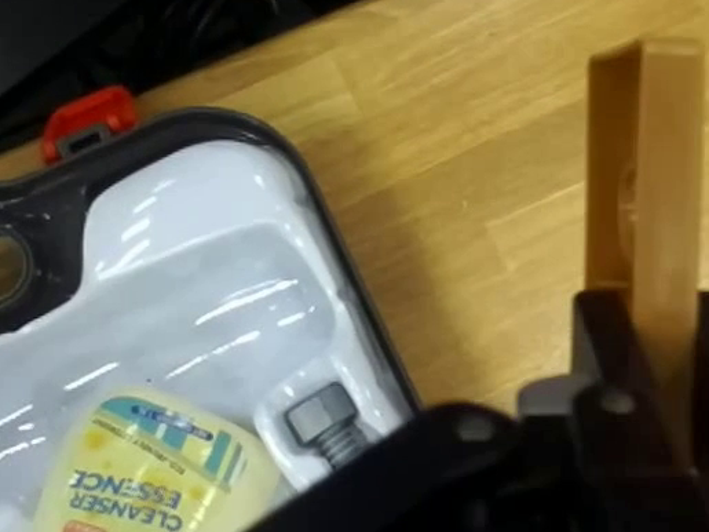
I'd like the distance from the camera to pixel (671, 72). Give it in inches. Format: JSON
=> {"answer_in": 5.7}
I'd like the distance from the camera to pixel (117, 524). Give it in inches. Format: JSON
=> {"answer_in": 11.1}
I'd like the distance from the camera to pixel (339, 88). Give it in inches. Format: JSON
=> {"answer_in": 14.5}
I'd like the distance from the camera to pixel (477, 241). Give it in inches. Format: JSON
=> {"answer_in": 14.1}
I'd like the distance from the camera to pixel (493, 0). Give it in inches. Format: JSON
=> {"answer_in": 14.5}
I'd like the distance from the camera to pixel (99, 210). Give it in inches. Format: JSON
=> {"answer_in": 12.3}
